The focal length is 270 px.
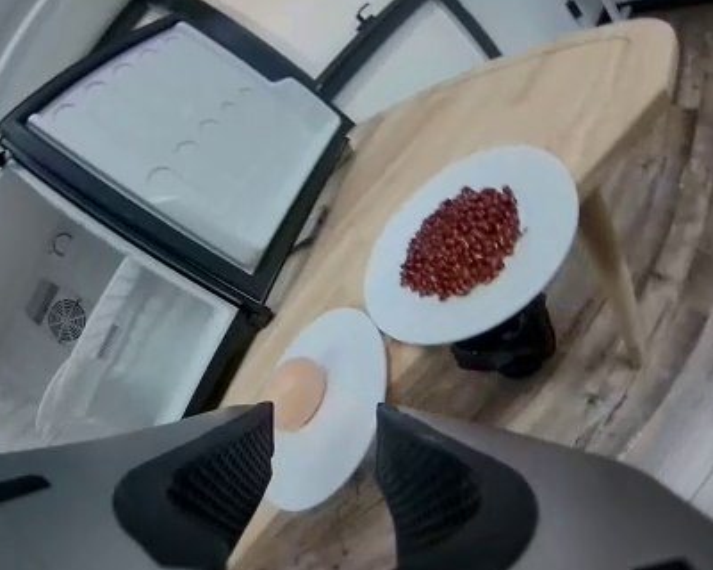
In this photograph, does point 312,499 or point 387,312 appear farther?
point 387,312

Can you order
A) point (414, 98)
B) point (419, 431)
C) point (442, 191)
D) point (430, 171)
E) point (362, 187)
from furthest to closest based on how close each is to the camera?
point (414, 98)
point (362, 187)
point (430, 171)
point (442, 191)
point (419, 431)

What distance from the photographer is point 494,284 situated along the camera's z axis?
12.8 cm

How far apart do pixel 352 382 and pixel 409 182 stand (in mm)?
212

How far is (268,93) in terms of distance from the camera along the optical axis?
1.348ft

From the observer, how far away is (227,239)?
29.9 cm

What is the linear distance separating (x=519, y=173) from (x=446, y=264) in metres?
0.074

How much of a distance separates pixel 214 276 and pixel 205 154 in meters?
0.187

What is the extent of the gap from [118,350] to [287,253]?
0.413 m

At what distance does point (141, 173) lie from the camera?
0.877 feet

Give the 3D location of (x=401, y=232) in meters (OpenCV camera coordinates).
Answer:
(0.037, -0.042, 0.215)

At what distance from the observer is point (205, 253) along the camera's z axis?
0.997 feet

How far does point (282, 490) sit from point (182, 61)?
1.951ft

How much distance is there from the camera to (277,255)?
36.8cm

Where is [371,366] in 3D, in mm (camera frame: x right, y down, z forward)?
(10, 51, 167)

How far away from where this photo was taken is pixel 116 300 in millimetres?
353

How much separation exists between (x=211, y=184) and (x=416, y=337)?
1.133ft

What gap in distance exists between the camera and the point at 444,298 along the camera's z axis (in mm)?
150

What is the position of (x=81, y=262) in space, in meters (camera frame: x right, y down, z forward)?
(-0.535, -0.039, 0.371)

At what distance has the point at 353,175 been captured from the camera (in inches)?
17.83

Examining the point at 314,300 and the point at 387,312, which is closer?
the point at 387,312

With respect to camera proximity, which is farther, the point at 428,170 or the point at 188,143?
the point at 188,143

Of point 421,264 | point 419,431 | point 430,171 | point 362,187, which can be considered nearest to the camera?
point 419,431
